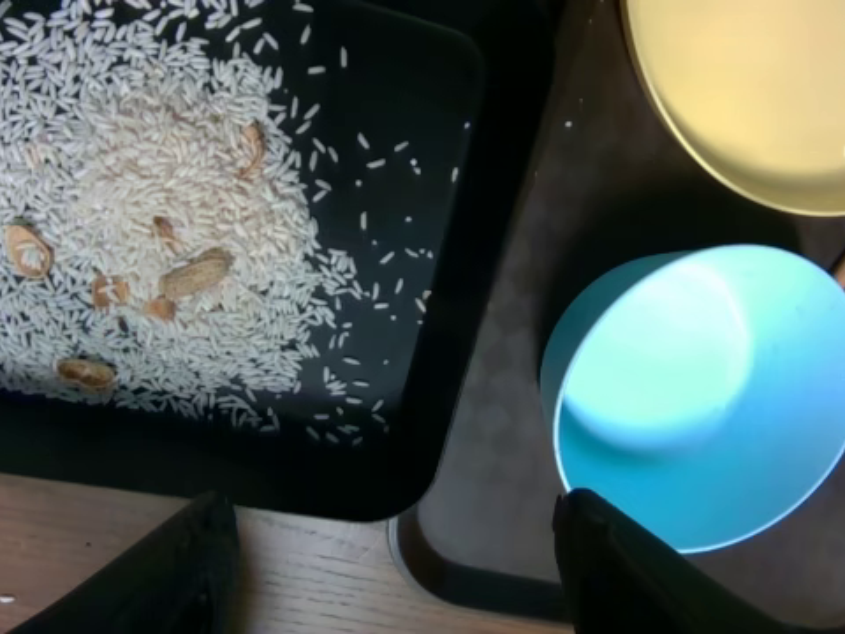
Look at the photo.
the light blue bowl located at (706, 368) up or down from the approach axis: down
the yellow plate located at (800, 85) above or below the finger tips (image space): above
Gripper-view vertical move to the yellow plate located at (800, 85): up
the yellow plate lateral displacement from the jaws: 16.0 centimeters right
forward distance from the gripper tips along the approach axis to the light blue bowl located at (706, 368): 14.2 centimeters
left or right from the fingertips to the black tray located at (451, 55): right
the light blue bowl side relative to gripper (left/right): right
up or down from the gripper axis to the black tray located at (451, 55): up
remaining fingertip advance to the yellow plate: 16.8 centimeters
